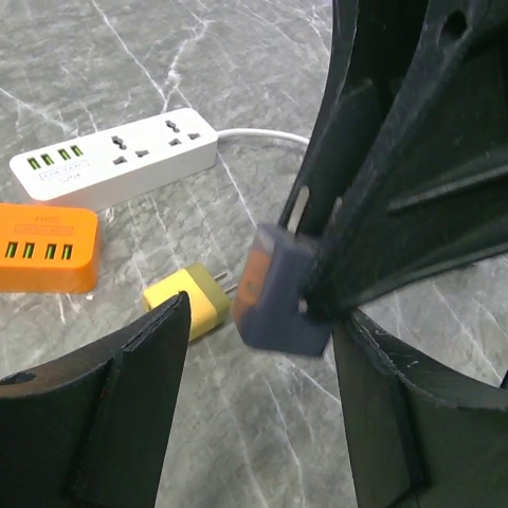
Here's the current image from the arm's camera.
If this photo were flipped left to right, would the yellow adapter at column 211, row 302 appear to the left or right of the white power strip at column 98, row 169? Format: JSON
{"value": "left"}
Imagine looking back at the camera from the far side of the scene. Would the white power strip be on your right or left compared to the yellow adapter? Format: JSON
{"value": "right"}
